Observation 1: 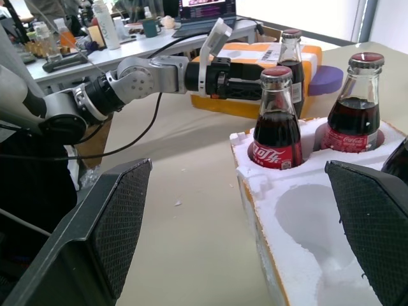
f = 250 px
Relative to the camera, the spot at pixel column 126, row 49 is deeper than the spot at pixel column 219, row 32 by 90.1 cm.
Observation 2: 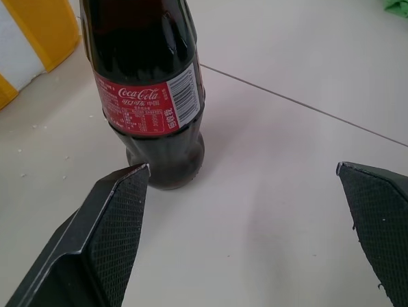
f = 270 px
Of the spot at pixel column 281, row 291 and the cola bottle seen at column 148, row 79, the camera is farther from the spot at pixel column 281, row 291.
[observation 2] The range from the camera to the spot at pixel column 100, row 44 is 10.5 cm.
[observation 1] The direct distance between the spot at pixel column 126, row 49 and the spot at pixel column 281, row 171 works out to 126.1 cm.
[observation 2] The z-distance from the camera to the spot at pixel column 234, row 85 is 26.8 cm.
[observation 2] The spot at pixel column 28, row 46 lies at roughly 23.1 cm from the camera.
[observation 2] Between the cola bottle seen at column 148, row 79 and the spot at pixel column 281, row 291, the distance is 15.1 cm.
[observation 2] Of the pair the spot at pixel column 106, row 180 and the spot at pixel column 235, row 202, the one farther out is the spot at pixel column 235, row 202.
